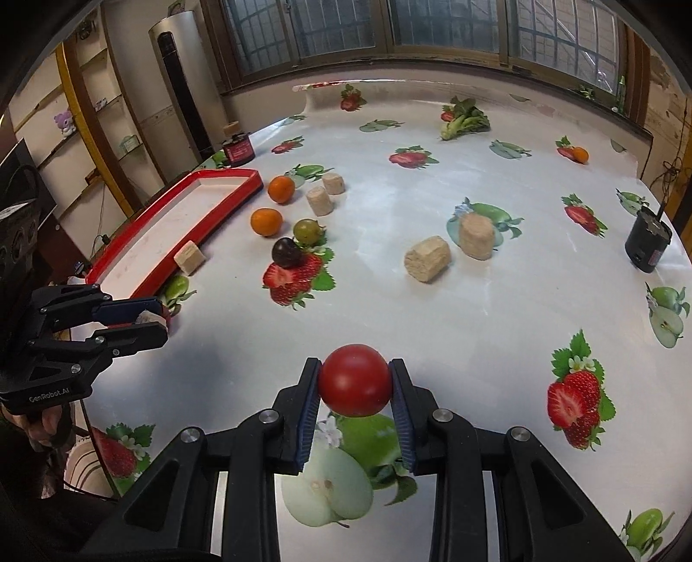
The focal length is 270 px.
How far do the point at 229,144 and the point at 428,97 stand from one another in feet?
1.480

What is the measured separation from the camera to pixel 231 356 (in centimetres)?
20.0

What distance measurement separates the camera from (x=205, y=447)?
6.4cm

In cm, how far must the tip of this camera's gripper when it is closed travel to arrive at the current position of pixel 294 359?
7.8

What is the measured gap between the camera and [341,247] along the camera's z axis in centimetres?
25.6

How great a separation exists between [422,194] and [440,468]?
0.293m

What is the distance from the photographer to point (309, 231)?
0.249 m

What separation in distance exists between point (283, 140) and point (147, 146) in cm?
182.1

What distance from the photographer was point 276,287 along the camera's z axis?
0.782 feet

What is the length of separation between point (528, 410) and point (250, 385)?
202 millimetres

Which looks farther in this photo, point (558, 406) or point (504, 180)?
point (504, 180)

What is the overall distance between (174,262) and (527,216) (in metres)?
0.423

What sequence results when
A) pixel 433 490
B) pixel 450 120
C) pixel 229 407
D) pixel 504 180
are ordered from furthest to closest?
pixel 450 120 → pixel 504 180 → pixel 229 407 → pixel 433 490

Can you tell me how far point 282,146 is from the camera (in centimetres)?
47.5

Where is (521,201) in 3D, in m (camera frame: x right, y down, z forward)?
(0.211, -0.120, 0.268)

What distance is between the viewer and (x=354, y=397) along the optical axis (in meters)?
0.101

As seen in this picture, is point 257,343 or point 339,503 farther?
point 257,343

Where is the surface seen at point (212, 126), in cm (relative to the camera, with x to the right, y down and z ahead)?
(-107.2, -130.2, 150.2)

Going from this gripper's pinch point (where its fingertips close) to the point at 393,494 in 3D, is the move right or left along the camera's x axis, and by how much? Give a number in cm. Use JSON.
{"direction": "right", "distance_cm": 2.3}

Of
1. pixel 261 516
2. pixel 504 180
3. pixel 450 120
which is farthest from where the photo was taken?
pixel 450 120

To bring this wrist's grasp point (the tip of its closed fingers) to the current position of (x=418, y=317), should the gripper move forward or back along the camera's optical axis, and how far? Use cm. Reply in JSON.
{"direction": "forward", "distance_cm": 6.9}

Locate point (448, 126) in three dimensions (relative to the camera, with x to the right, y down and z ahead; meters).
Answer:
(0.172, -0.308, 0.386)

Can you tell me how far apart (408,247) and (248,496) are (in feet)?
0.761

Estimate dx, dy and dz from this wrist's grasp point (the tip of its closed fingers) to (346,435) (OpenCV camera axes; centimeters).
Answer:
(-0.5, 5.2, 2.5)

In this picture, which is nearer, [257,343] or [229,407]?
[229,407]

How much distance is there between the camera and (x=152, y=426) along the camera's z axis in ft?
0.542

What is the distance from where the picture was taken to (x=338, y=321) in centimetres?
20.7
